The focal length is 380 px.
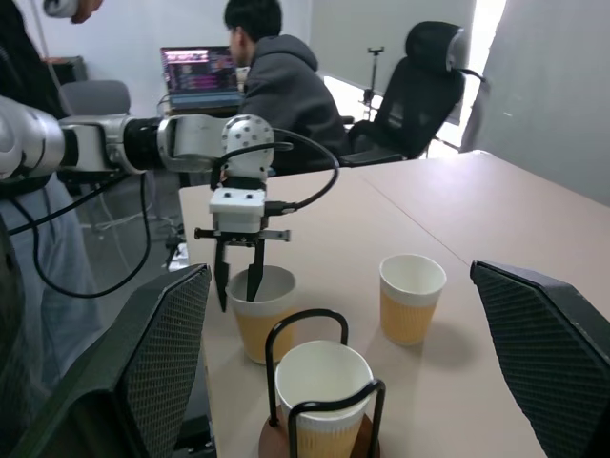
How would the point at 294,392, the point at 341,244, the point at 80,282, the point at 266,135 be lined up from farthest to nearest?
the point at 80,282 > the point at 341,244 > the point at 266,135 > the point at 294,392

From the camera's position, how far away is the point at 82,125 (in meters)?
0.396

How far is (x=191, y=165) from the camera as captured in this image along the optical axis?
0.410 meters

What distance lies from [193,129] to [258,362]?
10.18 inches

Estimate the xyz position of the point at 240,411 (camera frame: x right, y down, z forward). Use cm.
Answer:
(-5.8, 17.5, 36.0)

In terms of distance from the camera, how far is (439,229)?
0.653 meters

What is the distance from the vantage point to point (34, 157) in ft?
1.160

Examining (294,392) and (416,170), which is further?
(416,170)

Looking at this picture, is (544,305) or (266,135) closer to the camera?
(544,305)

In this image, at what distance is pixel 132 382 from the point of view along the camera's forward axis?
0.200ft

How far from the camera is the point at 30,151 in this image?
1.137 feet

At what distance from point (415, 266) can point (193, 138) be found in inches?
11.25

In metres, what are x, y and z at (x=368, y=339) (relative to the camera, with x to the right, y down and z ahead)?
(0.078, 0.127, 0.436)

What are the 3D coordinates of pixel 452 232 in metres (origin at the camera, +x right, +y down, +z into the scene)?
(0.260, 0.005, 0.644)

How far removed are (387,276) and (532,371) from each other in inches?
14.26

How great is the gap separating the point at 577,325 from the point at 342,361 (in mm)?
235

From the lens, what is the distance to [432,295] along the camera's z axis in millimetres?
380

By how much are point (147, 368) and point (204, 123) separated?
368 mm

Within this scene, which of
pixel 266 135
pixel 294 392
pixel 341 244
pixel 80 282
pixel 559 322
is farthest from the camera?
pixel 80 282

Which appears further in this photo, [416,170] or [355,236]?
[416,170]

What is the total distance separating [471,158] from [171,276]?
983 mm

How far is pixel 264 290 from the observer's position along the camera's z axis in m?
0.411

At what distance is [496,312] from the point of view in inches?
3.66
